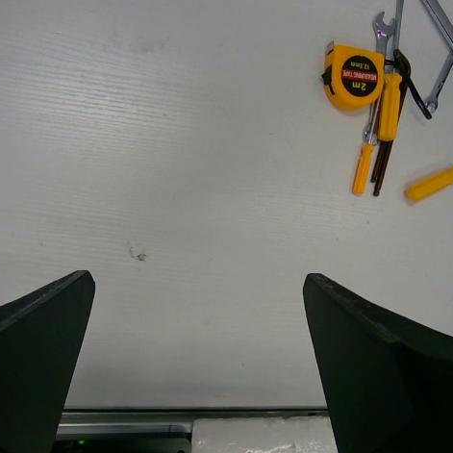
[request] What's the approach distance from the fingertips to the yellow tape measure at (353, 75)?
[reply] I'd say 262 millimeters.
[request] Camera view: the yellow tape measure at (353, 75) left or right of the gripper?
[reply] That's right.
